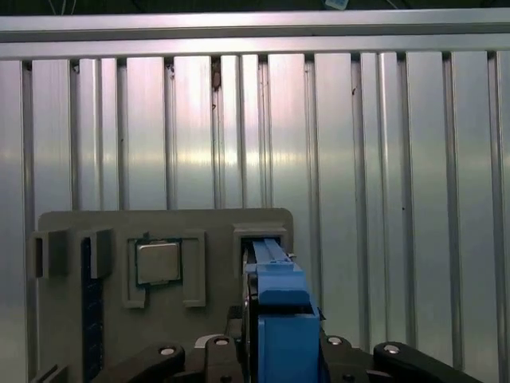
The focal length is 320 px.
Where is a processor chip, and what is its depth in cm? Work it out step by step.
Location: (157, 261)
Edge pixels: (136, 263), (179, 262)
Apparent size = √((179 − 136)² + (263 − 262)²) = 43 px
True size ≈ 3.3 cm
Distance from the camera = focal length × true size / apparent size = 320 × 3.3 / 43 = 24.6 cm
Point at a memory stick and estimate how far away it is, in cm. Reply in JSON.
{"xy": [91, 318], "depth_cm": 24.2}
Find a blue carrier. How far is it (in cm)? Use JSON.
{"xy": [275, 279], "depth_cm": 12.6}
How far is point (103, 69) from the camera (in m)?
0.27
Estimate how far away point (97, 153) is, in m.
0.27
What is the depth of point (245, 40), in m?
0.27
